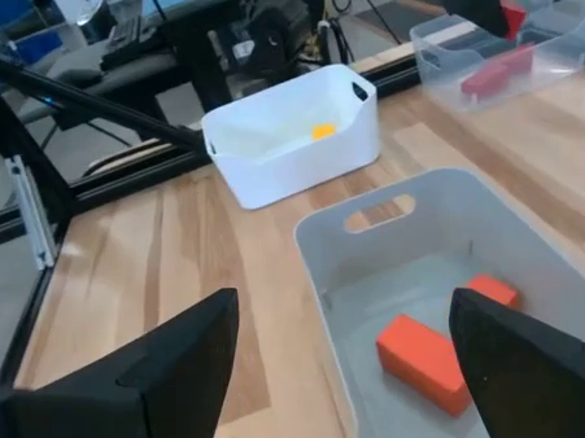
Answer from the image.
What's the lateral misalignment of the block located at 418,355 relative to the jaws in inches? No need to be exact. Right 2 in
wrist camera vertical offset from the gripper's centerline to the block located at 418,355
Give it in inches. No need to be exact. Down 4 in
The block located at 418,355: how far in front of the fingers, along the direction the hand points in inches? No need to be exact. 5 in
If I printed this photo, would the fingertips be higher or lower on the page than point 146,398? Higher
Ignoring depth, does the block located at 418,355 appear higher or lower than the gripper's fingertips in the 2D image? Lower
